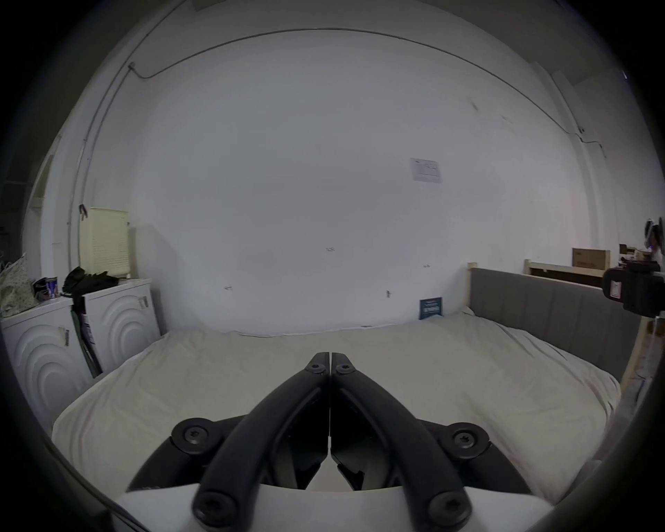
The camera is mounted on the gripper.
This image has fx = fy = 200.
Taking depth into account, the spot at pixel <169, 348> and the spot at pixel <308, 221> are 1.054 m apart.
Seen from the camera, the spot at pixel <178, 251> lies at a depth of 1.078 m.
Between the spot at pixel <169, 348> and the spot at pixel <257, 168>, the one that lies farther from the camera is the spot at pixel <257, 168>.
